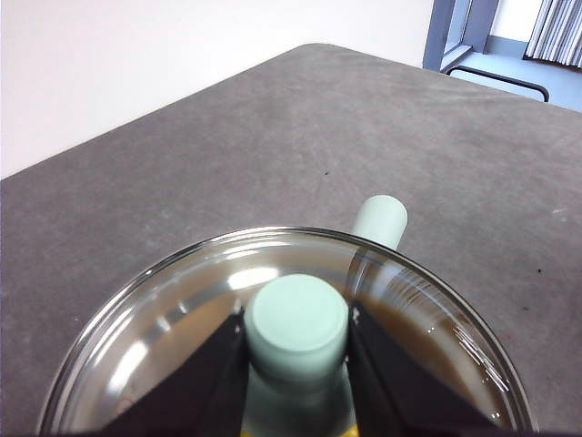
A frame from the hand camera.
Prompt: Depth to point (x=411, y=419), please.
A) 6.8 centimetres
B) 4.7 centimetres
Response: A

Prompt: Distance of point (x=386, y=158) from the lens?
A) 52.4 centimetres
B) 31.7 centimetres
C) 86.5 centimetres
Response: A

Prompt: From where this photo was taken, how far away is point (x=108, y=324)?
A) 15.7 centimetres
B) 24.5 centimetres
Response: A

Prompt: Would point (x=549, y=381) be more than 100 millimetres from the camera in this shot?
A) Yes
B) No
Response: A

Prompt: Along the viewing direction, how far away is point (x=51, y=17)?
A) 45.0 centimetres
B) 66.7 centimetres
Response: A

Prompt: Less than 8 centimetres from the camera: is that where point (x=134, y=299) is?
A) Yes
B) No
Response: B

